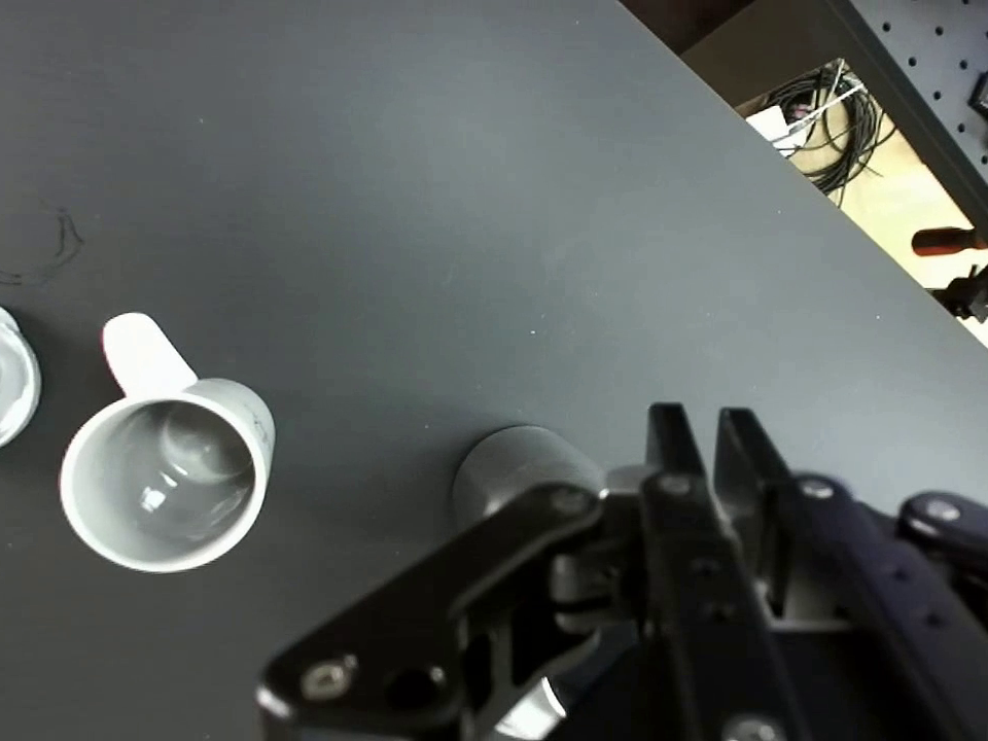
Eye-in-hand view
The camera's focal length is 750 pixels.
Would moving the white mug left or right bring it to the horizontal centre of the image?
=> Right.
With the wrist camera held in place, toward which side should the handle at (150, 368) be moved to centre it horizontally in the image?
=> Right.
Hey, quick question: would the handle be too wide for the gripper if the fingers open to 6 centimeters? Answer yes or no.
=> No.
